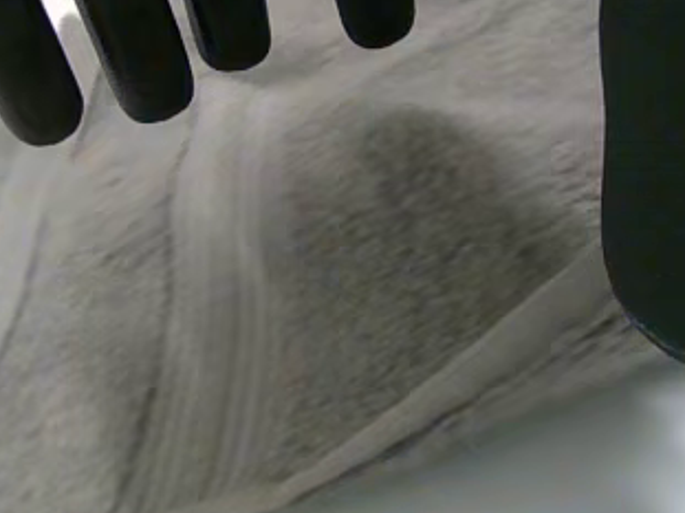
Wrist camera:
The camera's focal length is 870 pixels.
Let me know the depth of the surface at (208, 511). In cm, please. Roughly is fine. Around 16 cm
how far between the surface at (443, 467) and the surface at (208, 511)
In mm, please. Around 46 mm
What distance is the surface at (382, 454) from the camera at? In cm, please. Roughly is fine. Around 16 cm
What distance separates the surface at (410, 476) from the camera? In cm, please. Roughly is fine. Around 15 cm
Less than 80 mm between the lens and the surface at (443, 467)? No
